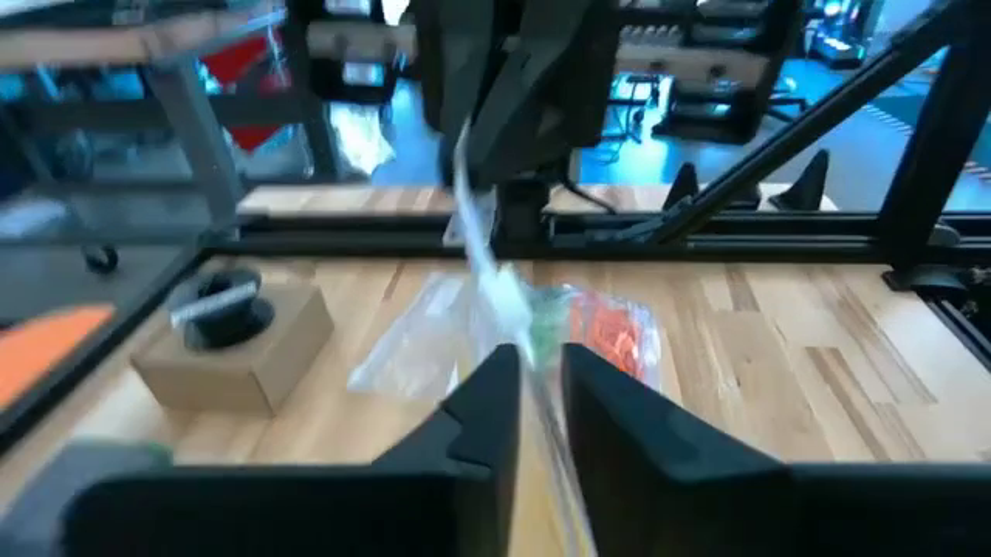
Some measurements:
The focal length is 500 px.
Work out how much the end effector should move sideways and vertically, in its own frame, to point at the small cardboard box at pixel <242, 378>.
Left by 19.6 cm; down by 13.2 cm

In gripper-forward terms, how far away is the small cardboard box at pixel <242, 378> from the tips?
21.7 cm

